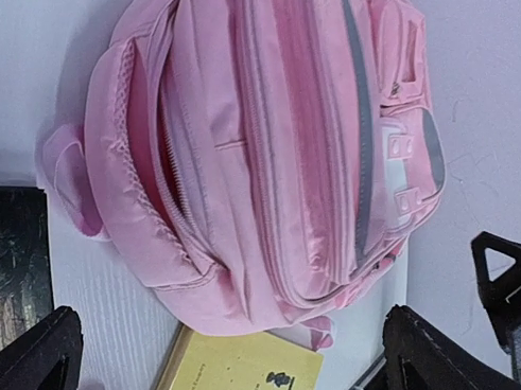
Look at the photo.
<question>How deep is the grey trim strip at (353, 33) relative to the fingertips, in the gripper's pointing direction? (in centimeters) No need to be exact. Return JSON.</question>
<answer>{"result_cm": 16}</answer>
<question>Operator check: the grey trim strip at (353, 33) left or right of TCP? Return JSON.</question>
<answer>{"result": "right"}</answer>
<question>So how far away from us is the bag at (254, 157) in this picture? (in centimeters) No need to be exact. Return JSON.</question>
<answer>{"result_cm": 18}</answer>
